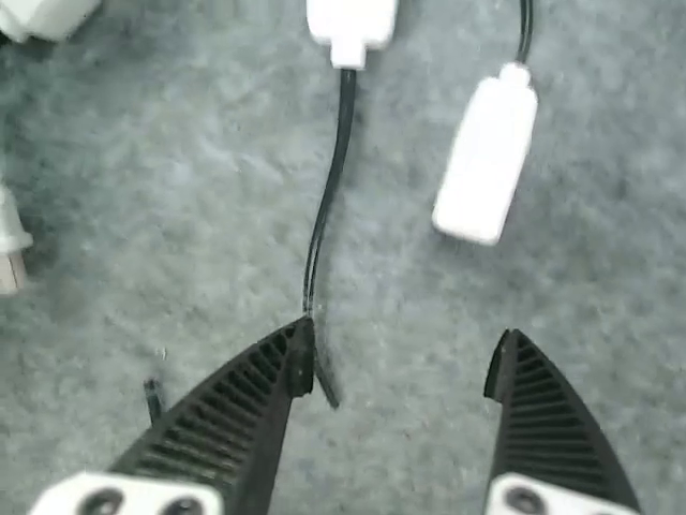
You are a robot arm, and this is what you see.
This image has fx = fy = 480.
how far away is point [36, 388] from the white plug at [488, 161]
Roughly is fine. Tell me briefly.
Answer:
The actual distance between the white plug at [488, 161] and point [36, 388] is close to 19 cm.
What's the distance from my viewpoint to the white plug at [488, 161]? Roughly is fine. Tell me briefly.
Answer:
The white plug at [488, 161] sits 16 cm from the camera.
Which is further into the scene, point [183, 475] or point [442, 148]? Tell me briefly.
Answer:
Comparing point [183, 475] with point [442, 148], the object at greater depth is point [442, 148].
